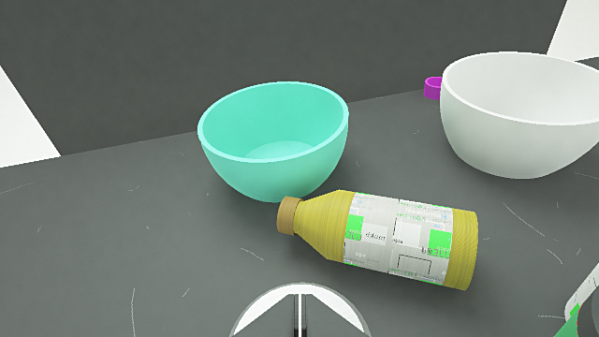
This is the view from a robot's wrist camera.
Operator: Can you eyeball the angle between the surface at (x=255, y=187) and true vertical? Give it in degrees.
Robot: Approx. 15 deg
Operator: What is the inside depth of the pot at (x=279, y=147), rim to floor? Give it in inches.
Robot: Approx. 2.5 inches
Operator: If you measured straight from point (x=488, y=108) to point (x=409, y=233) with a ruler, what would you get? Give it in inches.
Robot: Approx. 10.0 inches
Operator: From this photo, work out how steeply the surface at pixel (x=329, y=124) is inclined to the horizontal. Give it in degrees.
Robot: Approx. 74 deg
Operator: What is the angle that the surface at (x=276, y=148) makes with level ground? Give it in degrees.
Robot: Approx. 0 deg
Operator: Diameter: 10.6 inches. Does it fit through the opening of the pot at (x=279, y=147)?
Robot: No
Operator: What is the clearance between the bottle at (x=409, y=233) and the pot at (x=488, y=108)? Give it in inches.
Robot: Approx. 3.3 inches
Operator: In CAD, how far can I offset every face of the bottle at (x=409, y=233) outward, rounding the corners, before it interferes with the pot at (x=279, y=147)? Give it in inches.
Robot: Approx. 0.5 inches
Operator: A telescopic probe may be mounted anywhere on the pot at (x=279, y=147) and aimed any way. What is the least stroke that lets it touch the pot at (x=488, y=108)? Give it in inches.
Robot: Approx. 3.7 inches
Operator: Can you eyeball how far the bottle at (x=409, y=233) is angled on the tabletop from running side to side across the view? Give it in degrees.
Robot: Approx. 19 deg
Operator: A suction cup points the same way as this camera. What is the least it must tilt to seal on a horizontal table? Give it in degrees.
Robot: Approx. 50 deg
